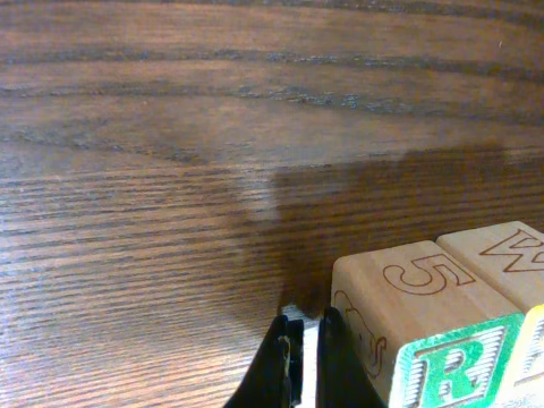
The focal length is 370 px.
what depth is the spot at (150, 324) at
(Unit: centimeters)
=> approximately 8.6 centimeters
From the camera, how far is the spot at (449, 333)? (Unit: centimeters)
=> approximately 6.8 centimeters
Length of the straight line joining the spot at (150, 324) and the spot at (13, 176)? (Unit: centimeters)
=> approximately 4.2 centimeters
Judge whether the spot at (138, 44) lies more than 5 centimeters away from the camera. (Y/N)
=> Y
